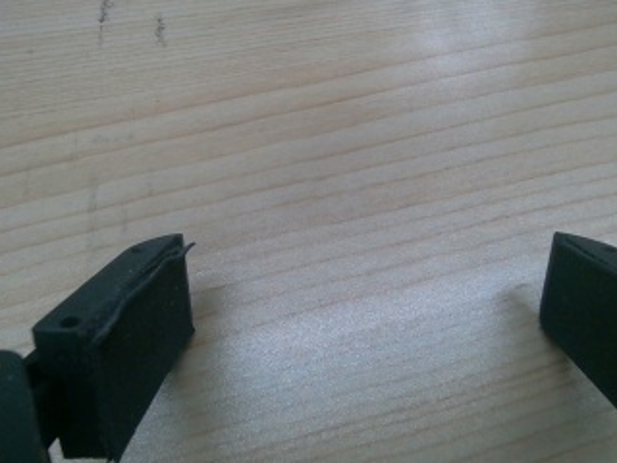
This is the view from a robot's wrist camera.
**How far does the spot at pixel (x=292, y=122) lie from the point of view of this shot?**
Around 5.2 in.

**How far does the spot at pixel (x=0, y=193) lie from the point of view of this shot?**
Around 4.9 in.

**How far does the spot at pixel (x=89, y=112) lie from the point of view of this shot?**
Around 5.4 in.

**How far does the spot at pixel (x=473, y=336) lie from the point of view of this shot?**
Around 4.1 in.

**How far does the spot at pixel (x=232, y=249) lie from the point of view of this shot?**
Around 4.5 in.

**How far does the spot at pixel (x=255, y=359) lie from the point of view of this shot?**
Around 4.0 in.

